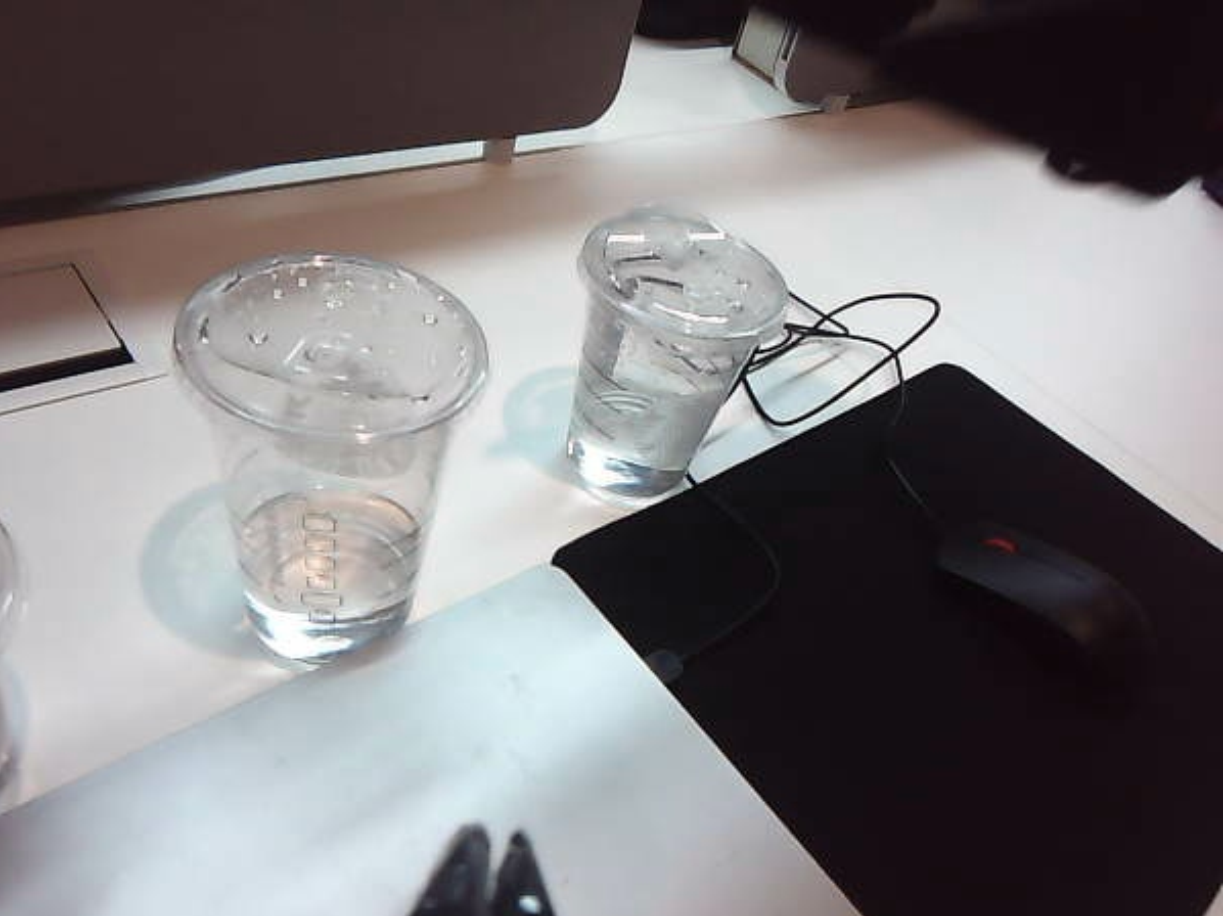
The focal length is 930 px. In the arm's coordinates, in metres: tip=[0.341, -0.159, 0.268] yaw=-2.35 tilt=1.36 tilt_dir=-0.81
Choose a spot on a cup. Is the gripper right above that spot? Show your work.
Cup: at (334, 367)
Going straight down, the gripper lands: below the image
Offset right in the image ~ -0.062 m
Offset up in the image ~ 0.200 m
Image right, in the arm's axes = (cos(yaw), sin(yaw)) = (cos(-2.35), sin(-2.35)) = (-0.703, -0.711)
Image up, in the arm's axes = (-sin(yaw), cos(yaw)) = (0.711, -0.703)
Move = offset right * image right + offset up * image up = -0.062 * (-0.703, -0.711) + 0.200 * (0.711, -0.703) = (0.186, -0.097) m
New position = tip + move = (0.341, -0.159) + (0.186, -0.097) = (0.527, -0.256) m
Length of the move = sqrt(0.186**2 + (-0.097)**2) = 0.210 m
Lined up (within 0.02 m)? 0.210 >= 0.02, so no
